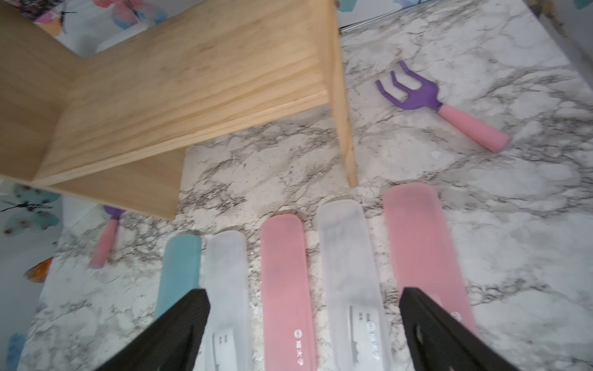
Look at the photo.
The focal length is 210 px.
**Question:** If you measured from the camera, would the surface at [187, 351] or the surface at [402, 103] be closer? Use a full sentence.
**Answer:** From the camera's viewpoint, the closer of the surface at [187, 351] and the surface at [402, 103] is the surface at [187, 351].

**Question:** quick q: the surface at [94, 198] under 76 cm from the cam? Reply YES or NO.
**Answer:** YES.

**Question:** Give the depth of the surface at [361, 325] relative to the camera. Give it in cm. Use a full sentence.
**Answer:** The depth of the surface at [361, 325] is 27.3 cm.

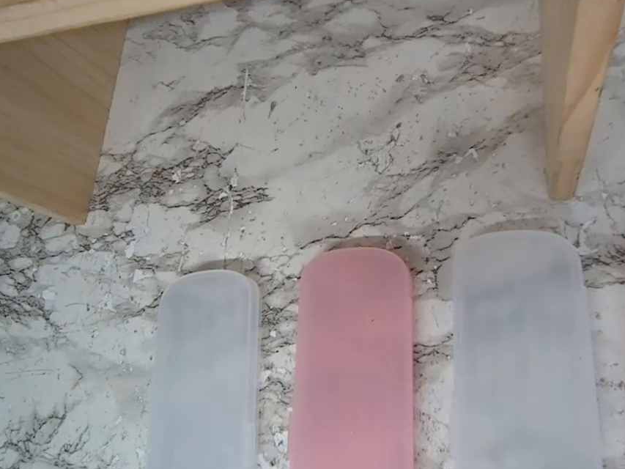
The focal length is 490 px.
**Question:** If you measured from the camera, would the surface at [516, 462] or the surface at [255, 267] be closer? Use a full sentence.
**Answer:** From the camera's viewpoint, the closer of the surface at [516, 462] and the surface at [255, 267] is the surface at [516, 462].

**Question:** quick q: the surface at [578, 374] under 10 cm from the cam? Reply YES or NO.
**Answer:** NO.

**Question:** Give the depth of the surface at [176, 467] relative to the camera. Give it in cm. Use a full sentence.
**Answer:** The depth of the surface at [176, 467] is 34.7 cm.

